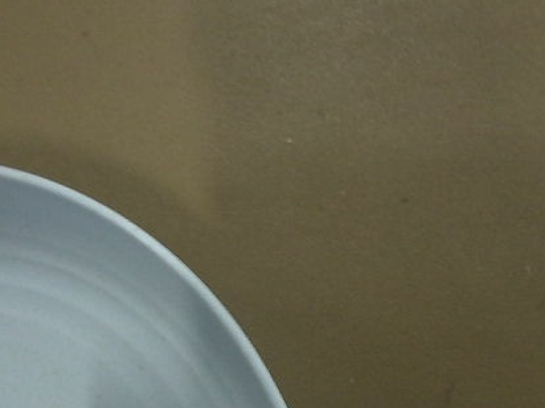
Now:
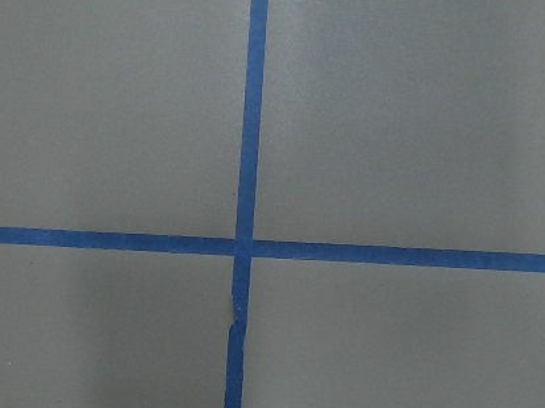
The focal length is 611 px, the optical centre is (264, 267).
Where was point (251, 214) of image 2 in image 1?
out of view
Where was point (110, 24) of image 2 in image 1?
out of view
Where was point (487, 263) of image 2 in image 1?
out of view
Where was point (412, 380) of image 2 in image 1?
out of view
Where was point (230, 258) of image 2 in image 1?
out of view
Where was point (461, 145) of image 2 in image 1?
out of view
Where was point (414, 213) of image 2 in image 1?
out of view
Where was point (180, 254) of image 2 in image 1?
out of view
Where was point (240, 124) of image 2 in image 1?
out of view
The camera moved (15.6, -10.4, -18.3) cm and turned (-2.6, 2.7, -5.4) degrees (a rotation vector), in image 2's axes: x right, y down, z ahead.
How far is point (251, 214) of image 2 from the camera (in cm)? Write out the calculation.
Match in image 1: out of view, so can't triangulate
Depth by eye ≈ 35.6 cm
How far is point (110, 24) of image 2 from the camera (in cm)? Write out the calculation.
Match in image 1: out of view, so can't triangulate
Depth by eye ≈ 36.7 cm
